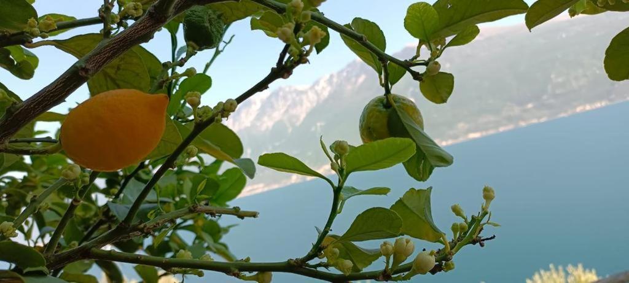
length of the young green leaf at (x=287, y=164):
0.059 m.
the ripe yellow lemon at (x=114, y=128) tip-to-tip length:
0.075 m.
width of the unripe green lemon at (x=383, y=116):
0.044 m.
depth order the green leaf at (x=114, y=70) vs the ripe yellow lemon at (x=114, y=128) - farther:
The green leaf.
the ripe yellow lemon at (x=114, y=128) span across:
0.051 m.
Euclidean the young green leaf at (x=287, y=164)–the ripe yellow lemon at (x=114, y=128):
0.130 m.
